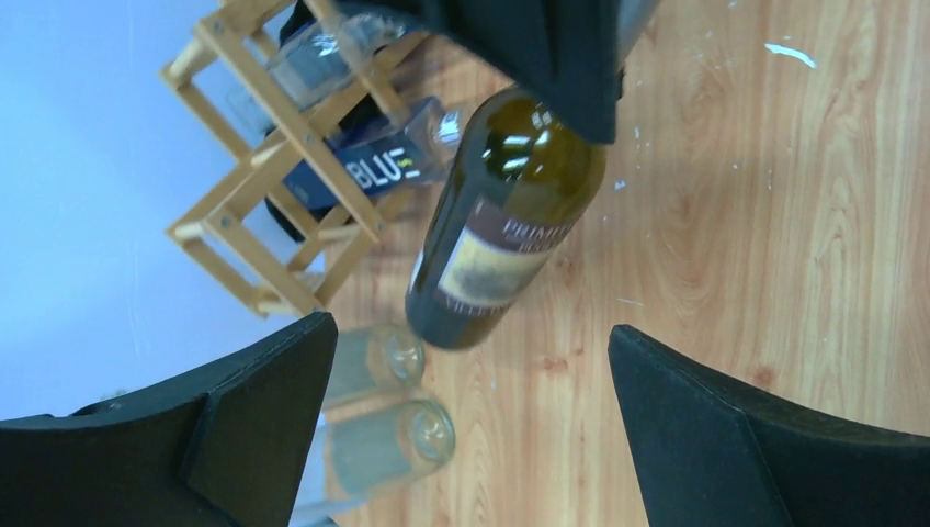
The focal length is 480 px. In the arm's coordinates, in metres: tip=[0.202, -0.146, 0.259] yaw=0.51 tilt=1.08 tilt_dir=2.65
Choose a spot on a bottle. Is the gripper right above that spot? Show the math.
Bottle: pixel (528, 169)
Where the gripper would land: (733, 289)
Error right in the picture ≈ -0.029 m
Error up in the picture ≈ 0.060 m
Picture right, in the arm's axes = (cos(yaw), sin(yaw)) = (cos(0.51), sin(0.51)) = (0.873, 0.488)
Picture up, in the arm's axes = (-sin(yaw), cos(yaw)) = (-0.488, 0.873)
Move = error right × picture right + error up × picture up = -0.029 × (0.873, 0.488) + 0.060 × (-0.488, 0.873) = (-0.055, 0.038) m
Goal = tip + move = (0.202, -0.146) + (-0.055, 0.038) = (0.147, -0.108) m
Length of the move = √((-0.055)² + 0.038²) = 0.067 m
Lined up (within 0.02 m)? 0.067 ≥ 0.02, so no
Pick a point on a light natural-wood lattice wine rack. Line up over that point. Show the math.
Light natural-wood lattice wine rack: pixel (292, 291)
Where the gripper would land: (733, 289)
Error right in the picture ≈ -0.287 m
Error up in the picture ≈ -0.014 m
Picture right, in the arm's axes = (cos(yaw), sin(yaw)) = (cos(0.51), sin(0.51)) = (0.873, 0.488)
Picture up, in the arm's axes = (-sin(yaw), cos(yaw)) = (-0.488, 0.873)
Move = error right × picture right + error up × picture up = -0.287 × (0.873, 0.488) + (-0.014) × (-0.488, 0.873) = (-0.244, -0.152) m
Goal = tip + move = (0.202, -0.146) + (-0.244, -0.152) = (-0.042, -0.298) m
Length of the move = √((-0.244)² + (-0.152)²) = 0.287 m
Lined up already (within 0.02 m)? 0.287 ≥ 0.02, so no
